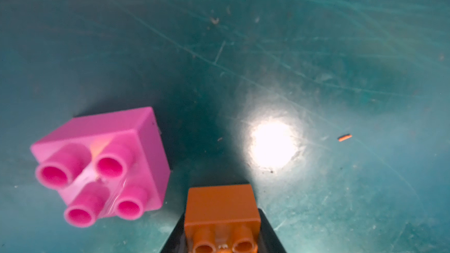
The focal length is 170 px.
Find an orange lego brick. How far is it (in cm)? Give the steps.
Location: (222, 220)
Opposite edges: (184, 220), (260, 220)
Apparent size = 260 - 184 = 76 px
True size: about 3.2 cm
Distance = focal length * true size / apparent size = 170 * 3.2 / 76 = 7.2 cm
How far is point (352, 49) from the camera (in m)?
0.065
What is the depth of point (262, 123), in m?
0.074
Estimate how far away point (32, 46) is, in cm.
5.9
